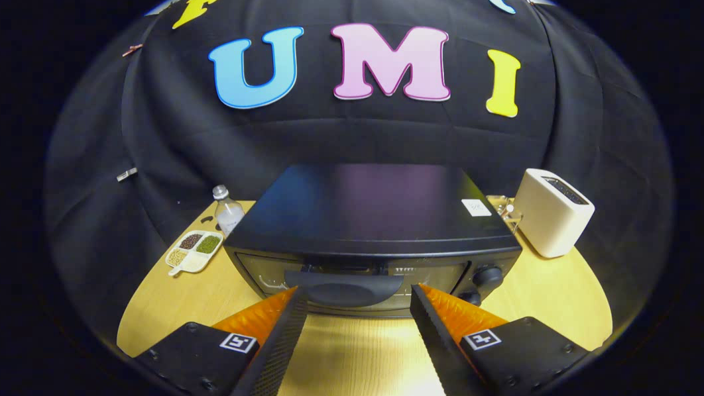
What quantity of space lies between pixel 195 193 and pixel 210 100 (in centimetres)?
42.9

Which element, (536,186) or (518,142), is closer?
(536,186)

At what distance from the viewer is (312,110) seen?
0.629 meters

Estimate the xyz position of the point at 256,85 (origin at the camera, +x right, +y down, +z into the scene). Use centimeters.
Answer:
(-31.6, -42.7, 57.2)

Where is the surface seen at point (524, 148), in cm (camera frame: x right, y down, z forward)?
(69.8, -23.7, 65.4)

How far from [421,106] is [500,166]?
425mm

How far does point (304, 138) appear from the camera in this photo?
679 mm

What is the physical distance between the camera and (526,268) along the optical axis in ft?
0.983

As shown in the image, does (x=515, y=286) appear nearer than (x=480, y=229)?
No

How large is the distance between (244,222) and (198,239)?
1.235ft

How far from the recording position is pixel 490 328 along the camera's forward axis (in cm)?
7.1

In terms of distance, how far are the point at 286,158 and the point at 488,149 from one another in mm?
730

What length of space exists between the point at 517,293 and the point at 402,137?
593mm

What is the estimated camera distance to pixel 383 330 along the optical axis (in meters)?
0.250

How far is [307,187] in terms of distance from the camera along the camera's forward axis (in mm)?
291

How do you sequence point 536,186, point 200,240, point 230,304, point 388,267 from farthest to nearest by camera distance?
point 200,240, point 536,186, point 230,304, point 388,267

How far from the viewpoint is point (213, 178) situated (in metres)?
0.732

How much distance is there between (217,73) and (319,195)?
0.708 meters

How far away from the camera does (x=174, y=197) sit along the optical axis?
69.4 centimetres

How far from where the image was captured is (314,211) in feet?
0.786

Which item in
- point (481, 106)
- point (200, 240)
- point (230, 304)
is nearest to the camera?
point (230, 304)

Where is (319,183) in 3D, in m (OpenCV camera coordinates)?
(-0.045, -0.024, 0.300)

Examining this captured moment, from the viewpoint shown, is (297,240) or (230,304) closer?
(297,240)
